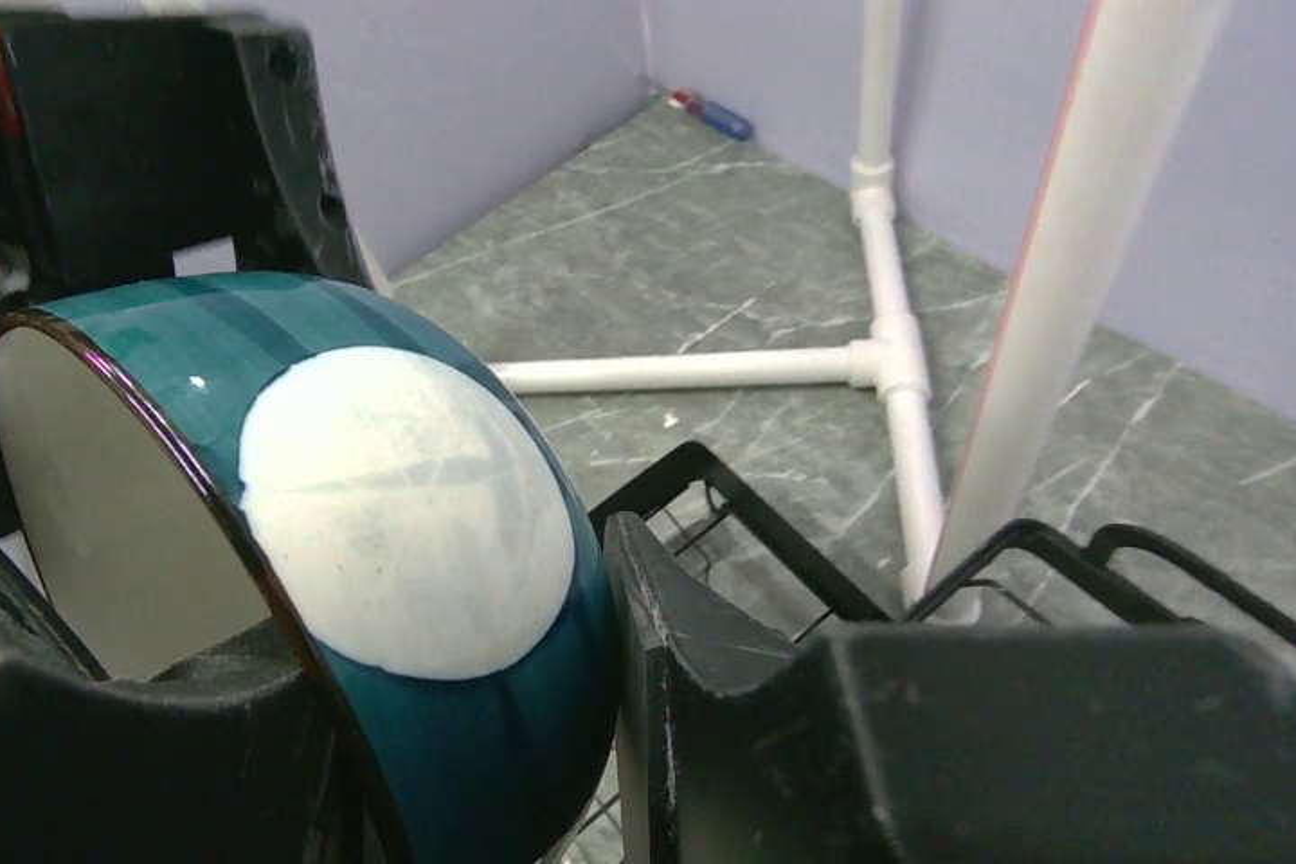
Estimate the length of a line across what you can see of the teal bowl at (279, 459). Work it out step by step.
True size ≈ 9.9 cm
Opposite edges: (4, 322), (613, 724)
Size in the image = √((613 - 4)² + (724 - 322)²) = 730 px
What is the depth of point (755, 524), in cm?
48.5
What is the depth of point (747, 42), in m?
0.692
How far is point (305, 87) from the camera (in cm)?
17.5
